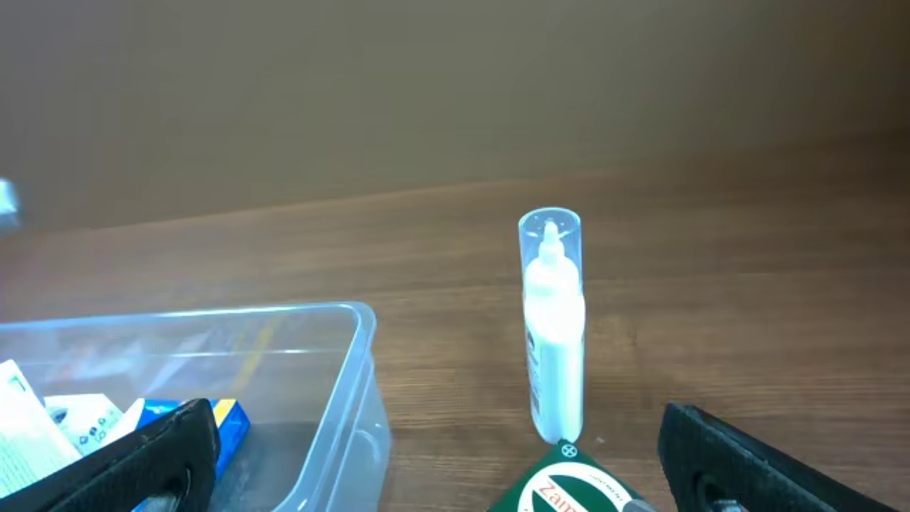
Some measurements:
Question: To shove the container at pixel (x=279, y=357) toward the middle of the image, which side of it do you press on, right or left?
[A] right
[B] left
Answer: B

Question: Imagine wiping the image blank with a sideways stroke beginning at the left border. Does the container at pixel (x=279, y=357) vanish ahead of the centre point?
[A] yes
[B] no
Answer: A

Question: Would shifting the gripper slightly leftward, as seen by the camera, bring it nearer to the bottle at pixel (x=550, y=225)?
[A] no
[B] yes
Answer: A

